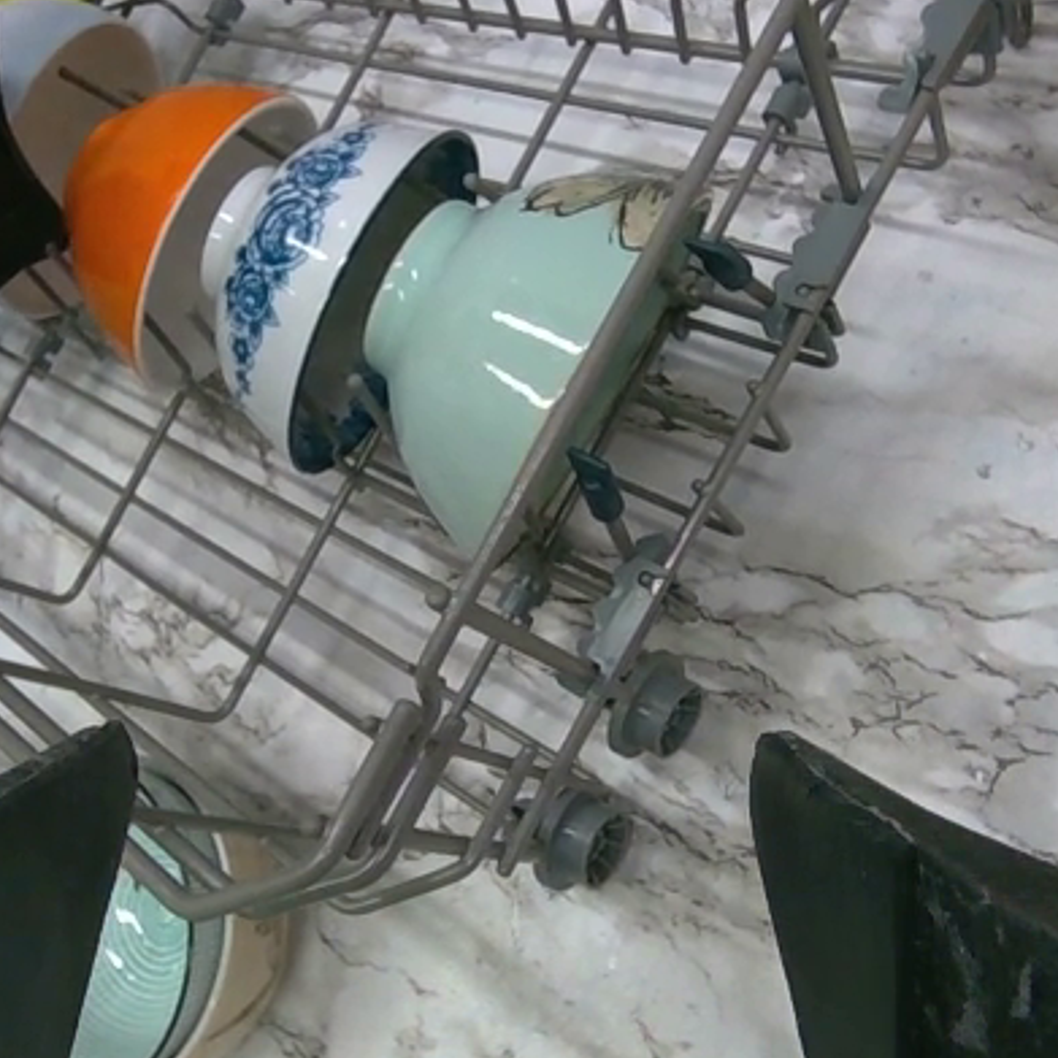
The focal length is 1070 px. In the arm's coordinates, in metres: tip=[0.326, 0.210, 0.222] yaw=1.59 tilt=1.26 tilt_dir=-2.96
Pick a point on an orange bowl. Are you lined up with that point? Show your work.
Orange bowl: at (158, 166)
Spot straight below the gripper: (771, 887)
Offset right in the picture: about -0.145 m
Offset up in the picture: about 0.227 m
Picture right, in the arm's axes = (cos(yaw), sin(yaw)) = (cos(1.59), sin(1.59)) = (-0.019, 1.000)
Picture up, in the arm's axes = (-sin(yaw), cos(yaw)) = (-1.000, -0.019)
Move = offset right * picture right + offset up * picture up = -0.145 * (-0.019, 1.000) + 0.227 * (-1.000, -0.019) = (-0.224, -0.149) m
Target = tip + move = (0.326, 0.210) + (-0.224, -0.149) = (0.102, 0.061) m
Length of the move = sqrt((-0.224)^2 + (-0.149)^2) = 0.269 m
Lined up (within 0.02 m)? 0.269 >= 0.02, so no
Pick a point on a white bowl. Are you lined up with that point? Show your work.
White bowl: at (309, 231)
Spot straight below the gripper: (771, 887)
Offset right in the picture: about -0.079 m
Offset up in the picture: about 0.173 m
Picture right, in the arm's axes = (cos(yaw), sin(yaw)) = (cos(1.59), sin(1.59)) = (-0.019, 1.000)
Picture up, in the arm's axes = (-sin(yaw), cos(yaw)) = (-1.000, -0.019)
Move = offset right * picture right + offset up * picture up = -0.079 * (-0.019, 1.000) + 0.173 * (-1.000, -0.019) = (-0.171, -0.082) m
Target = tip + move = (0.326, 0.210) + (-0.171, -0.082) = (0.155, 0.128) m
Length of the move = sqrt((-0.171)^2 + (-0.082)^2) = 0.190 m
Lined up (within 0.02 m)? 0.190 >= 0.02, so no
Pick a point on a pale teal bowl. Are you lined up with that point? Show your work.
Pale teal bowl: at (496, 299)
Spot straight below the gripper: (771, 887)
Offset right in the picture: about -0.022 m
Offset up in the picture: about 0.129 m
Picture right, in the arm's axes = (cos(yaw), sin(yaw)) = (cos(1.59), sin(1.59)) = (-0.019, 1.000)
Picture up, in the arm's axes = (-sin(yaw), cos(yaw)) = (-1.000, -0.019)
Move = offset right * picture right + offset up * picture up = -0.022 * (-0.019, 1.000) + 0.129 * (-1.000, -0.019) = (-0.129, -0.024) m
Target = tip + move = (0.326, 0.210) + (-0.129, -0.024) = (0.197, 0.186) m
Length of the move = sqrt((-0.129)^2 + (-0.024)^2) = 0.131 m
Lined up (within 0.02 m)? 0.131 >= 0.02, so no
